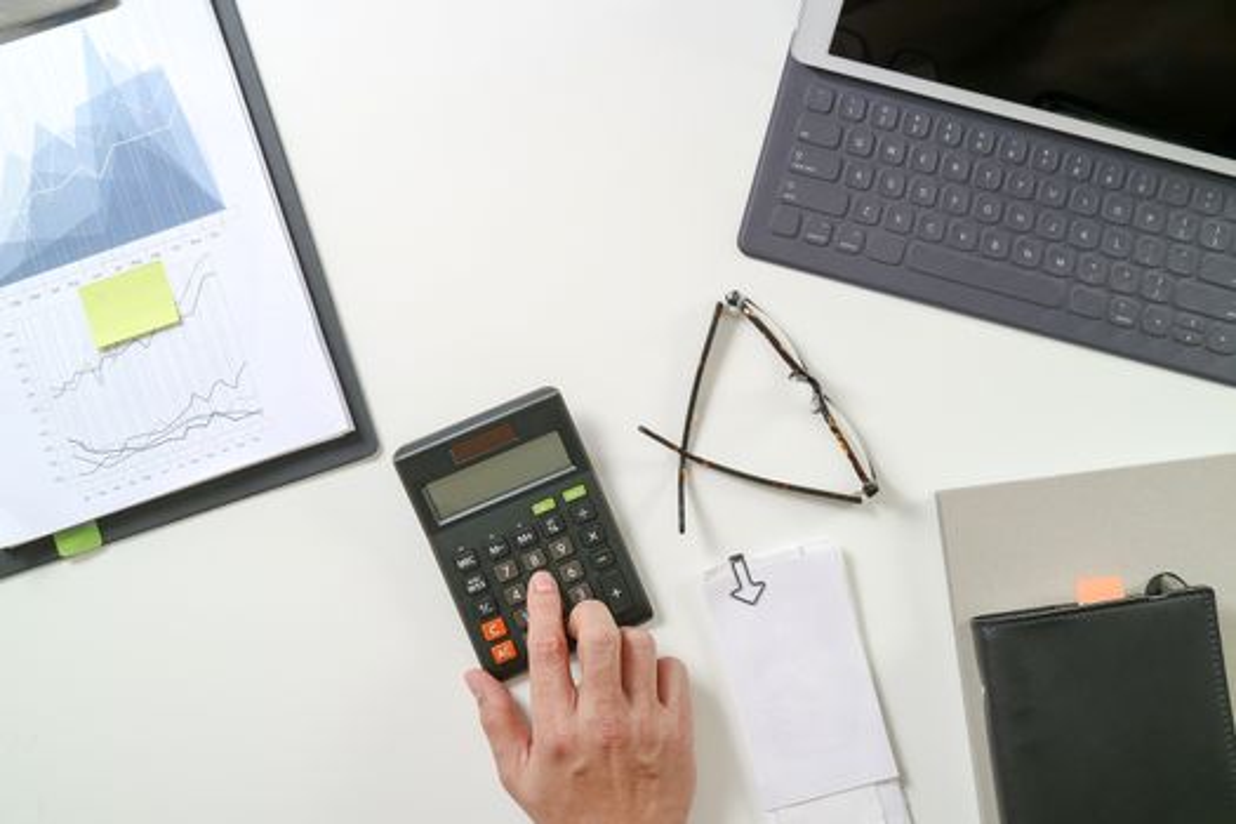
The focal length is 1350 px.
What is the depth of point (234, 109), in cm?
75.1
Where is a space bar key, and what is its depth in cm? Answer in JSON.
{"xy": [987, 276], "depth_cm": 75.1}
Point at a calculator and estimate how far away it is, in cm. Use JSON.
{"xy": [519, 521], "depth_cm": 74.3}
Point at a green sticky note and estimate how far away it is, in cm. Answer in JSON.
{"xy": [130, 304], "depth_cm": 74.9}
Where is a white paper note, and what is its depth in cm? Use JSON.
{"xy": [801, 679], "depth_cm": 74.7}
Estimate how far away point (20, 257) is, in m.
0.75
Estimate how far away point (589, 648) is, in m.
0.73
